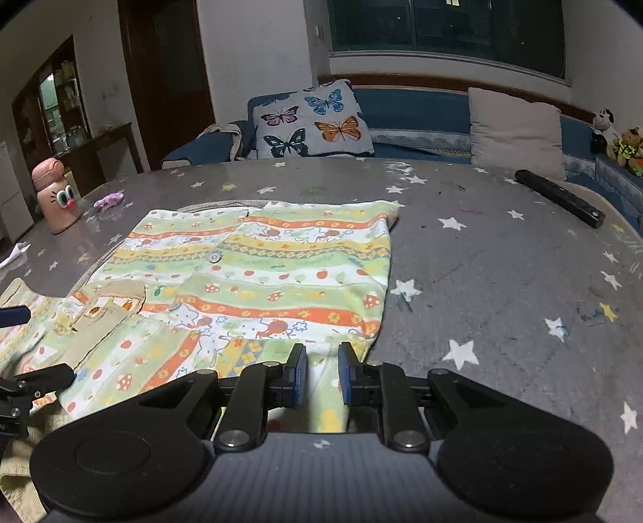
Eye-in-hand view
### farther from camera: the spot near 558,197 than pixel 340,425?
yes

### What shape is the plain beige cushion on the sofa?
Roughly square

### Can you estimate how far the butterfly cushion near 317,120 is from the spot near 558,197? Use m. A rough figure will do.
about 1.35 m

### The butterfly cushion near 317,120 — depth? Use m. A rough figure will do.
about 1.40 m

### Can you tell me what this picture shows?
A black gripper reaches towards a colourful patterned garment spread on a grey, star-covered surface, with a blue sofa and cushions behind it.

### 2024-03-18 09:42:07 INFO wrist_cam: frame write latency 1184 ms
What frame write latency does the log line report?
1184 ms

### Let me know the depth of pixel 141,131. Use m. A rough figure will do.
about 2.06 m

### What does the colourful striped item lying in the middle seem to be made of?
Soft printed fabric

